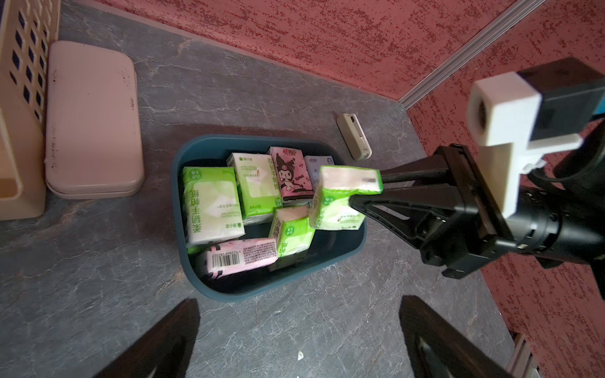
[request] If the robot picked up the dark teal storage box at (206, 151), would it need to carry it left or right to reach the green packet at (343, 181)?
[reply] right
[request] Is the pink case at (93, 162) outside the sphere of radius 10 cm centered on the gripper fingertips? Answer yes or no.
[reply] yes
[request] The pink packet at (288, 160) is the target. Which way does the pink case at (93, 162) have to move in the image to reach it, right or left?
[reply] right
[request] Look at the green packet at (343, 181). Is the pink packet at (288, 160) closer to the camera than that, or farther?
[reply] farther
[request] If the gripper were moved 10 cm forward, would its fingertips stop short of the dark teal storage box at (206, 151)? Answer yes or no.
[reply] yes
